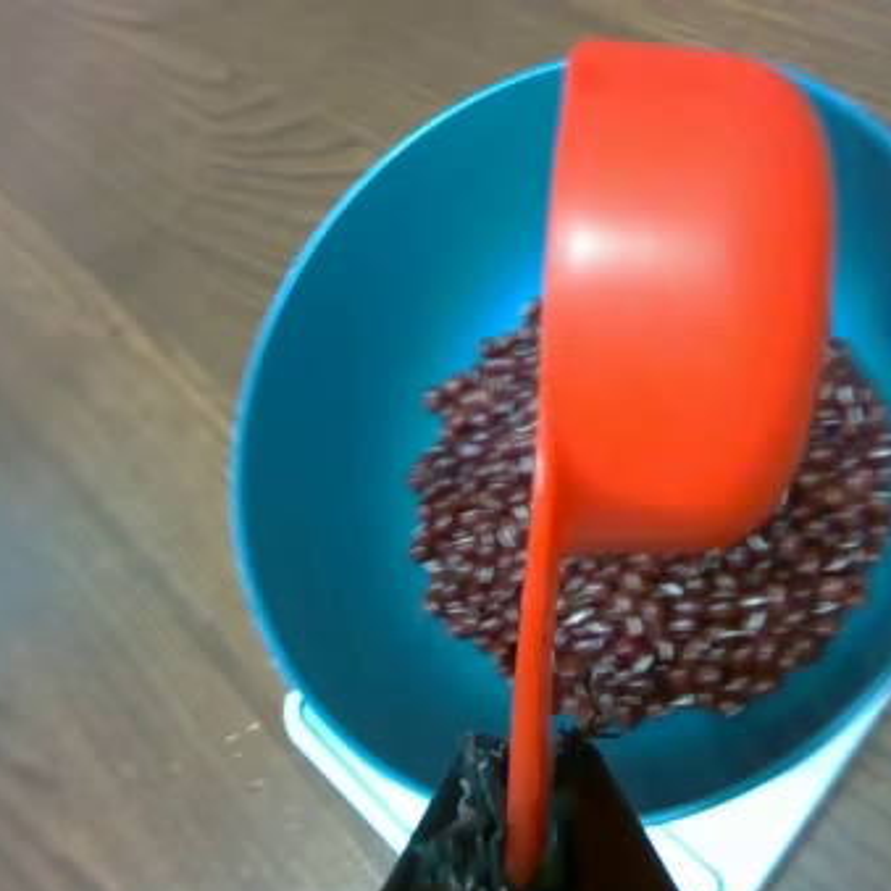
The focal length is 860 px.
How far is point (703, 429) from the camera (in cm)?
9.4
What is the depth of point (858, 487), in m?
0.19
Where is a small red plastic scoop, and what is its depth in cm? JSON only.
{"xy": [695, 206], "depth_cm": 9.1}
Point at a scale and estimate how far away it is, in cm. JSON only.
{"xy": [724, 845], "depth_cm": 21.6}
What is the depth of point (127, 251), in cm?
40.7
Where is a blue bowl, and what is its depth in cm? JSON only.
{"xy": [413, 277], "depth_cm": 23.2}
